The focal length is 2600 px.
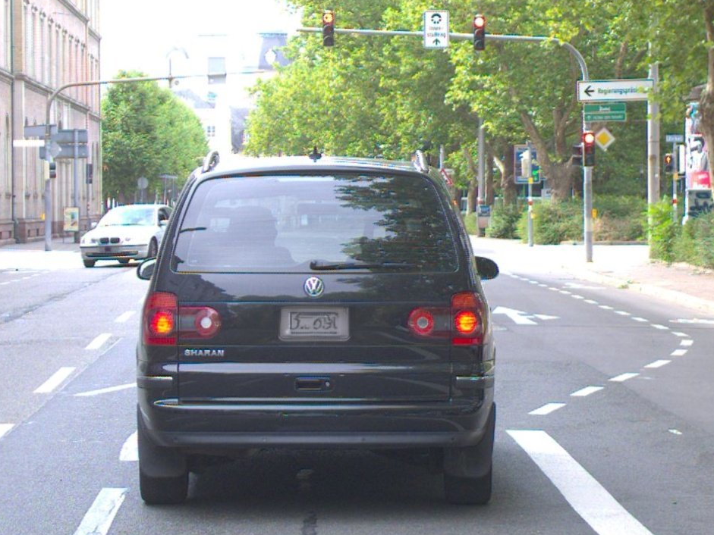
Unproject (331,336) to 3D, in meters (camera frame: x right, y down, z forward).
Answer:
(-0.11, 0.31, 11.93)

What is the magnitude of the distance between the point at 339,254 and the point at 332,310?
289 mm

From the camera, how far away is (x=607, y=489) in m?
13.8

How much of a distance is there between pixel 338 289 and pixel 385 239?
329 mm

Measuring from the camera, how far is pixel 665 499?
13.3 meters

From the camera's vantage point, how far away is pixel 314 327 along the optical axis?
1195 cm

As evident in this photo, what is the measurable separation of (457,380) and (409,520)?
804mm

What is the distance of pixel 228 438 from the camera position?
11951 mm

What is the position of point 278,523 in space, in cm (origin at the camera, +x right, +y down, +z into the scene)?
(-37, 120, 1226)

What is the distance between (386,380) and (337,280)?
51 cm

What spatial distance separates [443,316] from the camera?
11.9 m

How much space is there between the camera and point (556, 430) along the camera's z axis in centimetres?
1725

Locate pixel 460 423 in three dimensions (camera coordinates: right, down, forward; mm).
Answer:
(473, 712, 11924)

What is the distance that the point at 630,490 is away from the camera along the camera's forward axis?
13847 mm

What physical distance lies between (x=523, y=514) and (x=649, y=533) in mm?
822

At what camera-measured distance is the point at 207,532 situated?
12.0 metres

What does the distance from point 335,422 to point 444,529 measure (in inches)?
29.6

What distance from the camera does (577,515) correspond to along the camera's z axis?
501 inches
